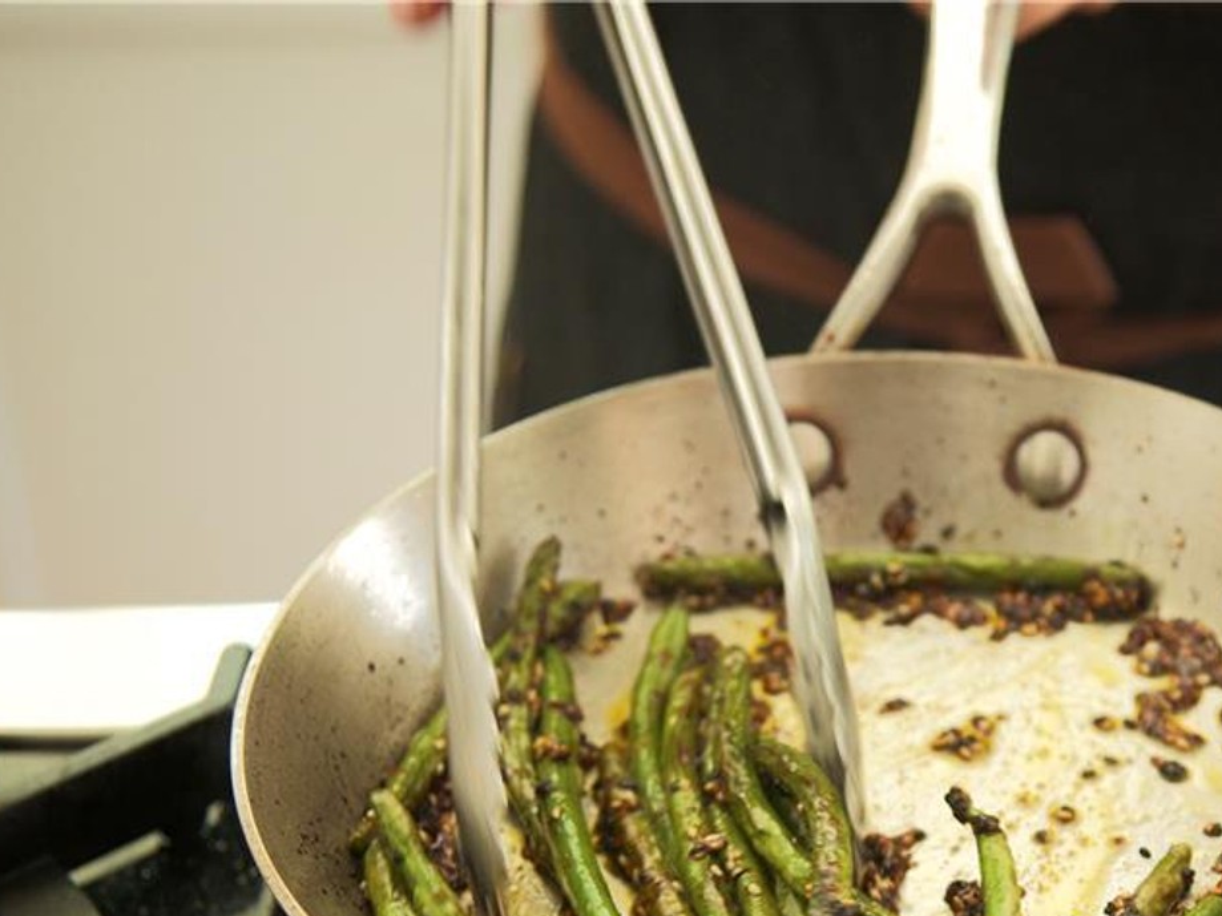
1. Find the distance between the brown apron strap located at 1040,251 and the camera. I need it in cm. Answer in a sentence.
From where the picture was taken, the brown apron strap located at 1040,251 is about 91.2 centimetres away.
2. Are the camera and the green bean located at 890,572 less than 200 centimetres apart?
Yes
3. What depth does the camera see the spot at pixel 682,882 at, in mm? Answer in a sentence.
Looking through the camera, the spot at pixel 682,882 is about 700 millimetres away.
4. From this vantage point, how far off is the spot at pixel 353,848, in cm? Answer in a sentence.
The z-distance from the camera to the spot at pixel 353,848 is 70.0 centimetres.
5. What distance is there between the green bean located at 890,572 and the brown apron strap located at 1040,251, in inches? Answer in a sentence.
The 3D distance between the green bean located at 890,572 and the brown apron strap located at 1040,251 comes to 6.4 inches.
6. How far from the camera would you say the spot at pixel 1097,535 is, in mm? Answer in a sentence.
The spot at pixel 1097,535 appears at a camera distance of 804 millimetres.
